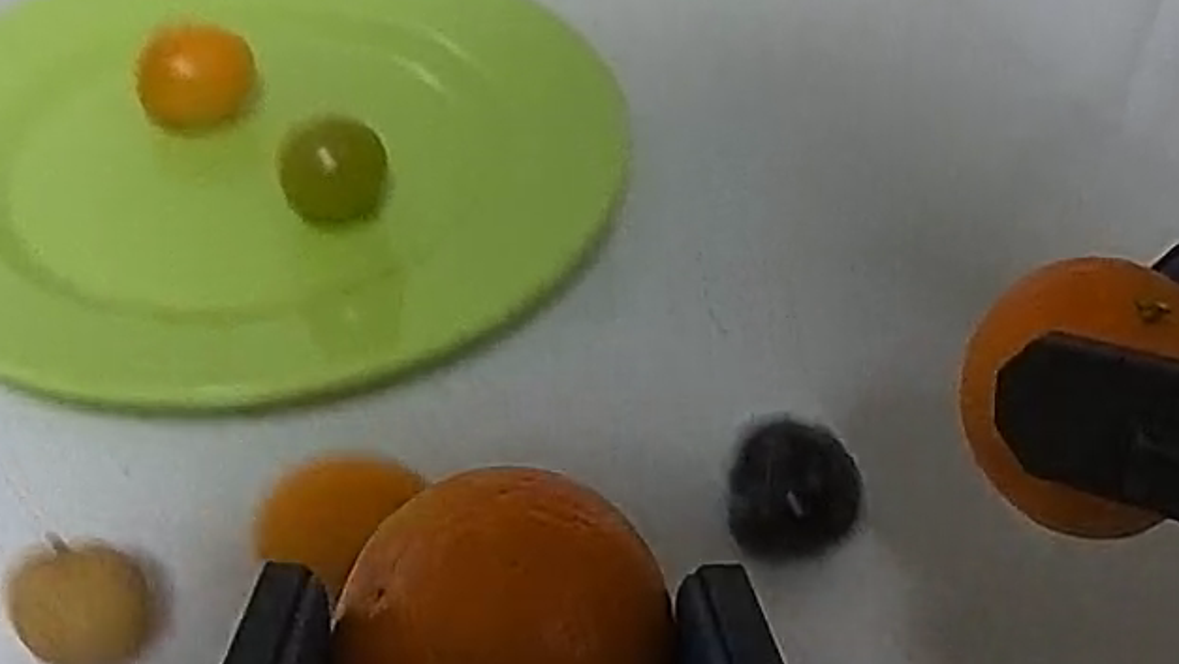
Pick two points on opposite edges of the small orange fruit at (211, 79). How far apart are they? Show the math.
Actual span: about 3.7 cm
Endpoints: (132, 79), (258, 79)
Span in pixels = 258 - 132 = 126 px
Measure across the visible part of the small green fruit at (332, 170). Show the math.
Actual span: about 2.9 cm
Endpoints: (325, 116), (341, 227)
Span in pixels = sqrt((341 - 325)^2 + (227 - 116)^2) = 112 px
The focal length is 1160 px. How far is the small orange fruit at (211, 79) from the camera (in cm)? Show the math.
Depth = focal length * actual span / span in pixels = 1160 * 3.7 / 126 = 34.1 cm
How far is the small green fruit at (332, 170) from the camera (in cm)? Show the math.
Depth = focal length * actual span / span in pixels = 1160 * 2.9 / 112 = 30.0 cm
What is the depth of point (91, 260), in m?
0.285
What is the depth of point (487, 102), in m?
0.335
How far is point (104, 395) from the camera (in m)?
0.234
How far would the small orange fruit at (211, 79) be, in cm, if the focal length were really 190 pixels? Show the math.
Depth = focal length * actual span / span in pixels = 190 * 3.7 / 126 = 5.6 cm
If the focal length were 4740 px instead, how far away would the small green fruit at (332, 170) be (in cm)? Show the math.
Depth = focal length * actual span / span in pixels = 4740 * 2.9 / 112 = 122.7 cm
